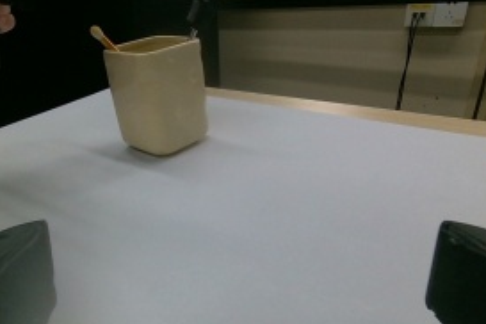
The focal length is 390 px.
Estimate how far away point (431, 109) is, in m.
1.351
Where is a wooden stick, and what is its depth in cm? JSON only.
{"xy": [102, 38], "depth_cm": 39.8}
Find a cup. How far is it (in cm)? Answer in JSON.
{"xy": [157, 93], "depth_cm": 38.0}
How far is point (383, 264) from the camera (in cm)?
24.5
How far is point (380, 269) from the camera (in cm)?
24.1
